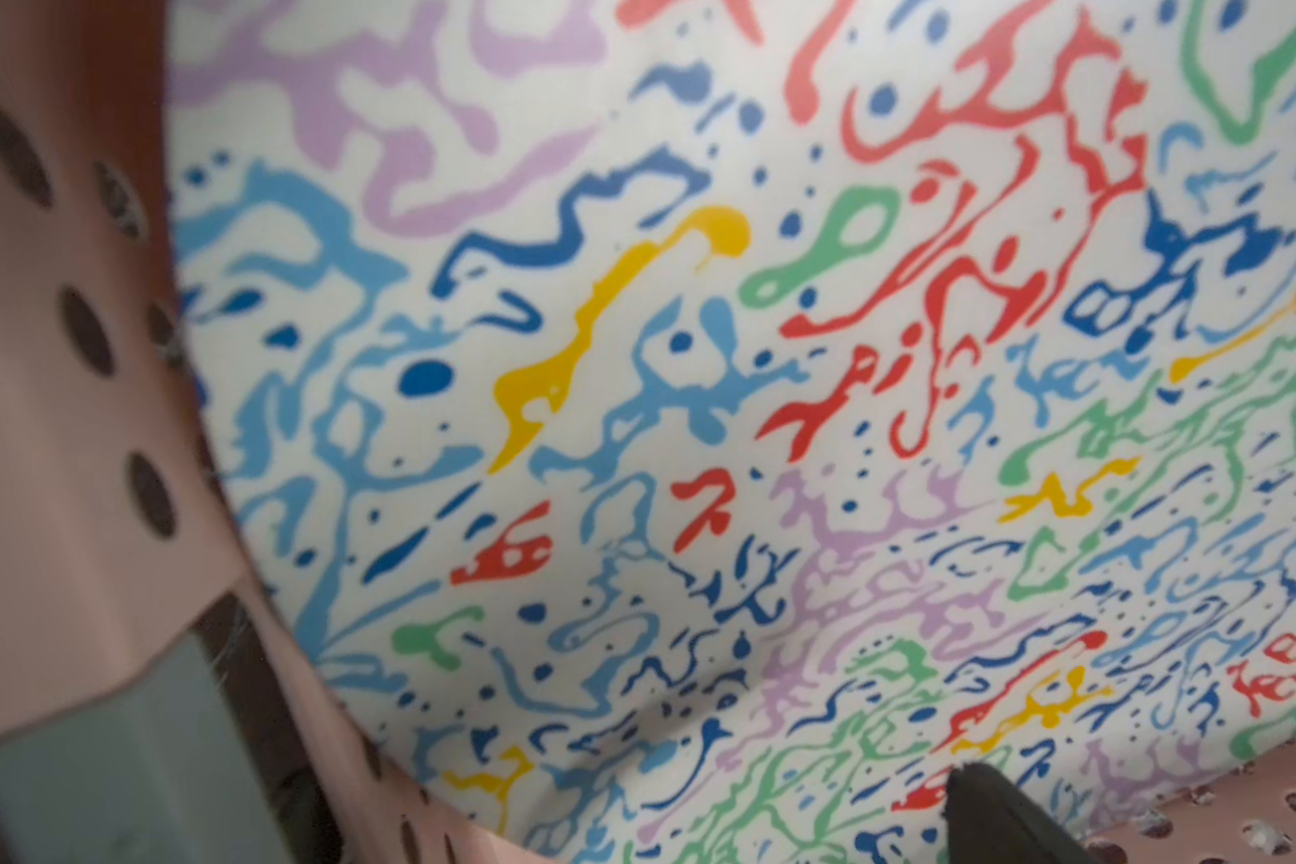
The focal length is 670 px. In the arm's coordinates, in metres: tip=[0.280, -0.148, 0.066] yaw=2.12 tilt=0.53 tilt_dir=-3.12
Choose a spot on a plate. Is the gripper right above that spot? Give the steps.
Plate: pixel (884, 264)
Where the gripper would land: (618, 746)
Offset right in the image ≈ 0.026 m
Offset up in the image ≈ 0.067 m
Image right, in the arm's axes = (cos(yaw), sin(yaw)) = (cos(2.12), sin(2.12)) = (-0.522, 0.853)
Image up, in the arm's axes = (-sin(yaw), cos(yaw)) = (-0.853, -0.522)
Move = offset right * image right + offset up * image up = 0.026 * (-0.522, 0.853) + 0.067 * (-0.853, -0.522) = (-0.071, -0.013) m
Goal = tip + move = (0.280, -0.148) + (-0.071, -0.013) = (0.209, -0.161) m
Length of the move = sqrt((-0.071)^2 + (-0.013)^2) = 0.072 m
Lined up (within 0.02 m)? 0.072 >= 0.02, so no
